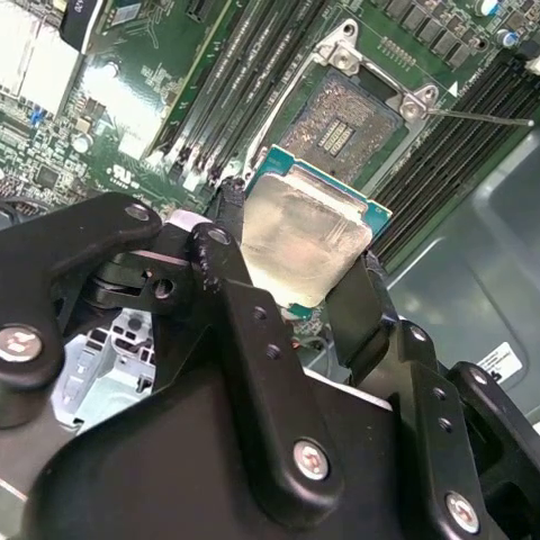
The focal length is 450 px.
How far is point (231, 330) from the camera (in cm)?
8.0
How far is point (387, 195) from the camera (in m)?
0.270
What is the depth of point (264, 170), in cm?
13.4
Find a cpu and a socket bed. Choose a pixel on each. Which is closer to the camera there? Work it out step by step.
Cpu: at (306, 231), depth ≈ 14.2 cm
Socket bed: at (351, 118), depth ≈ 24.4 cm
Comparison: 14.2 < 24.4
Closer to the camera: cpu
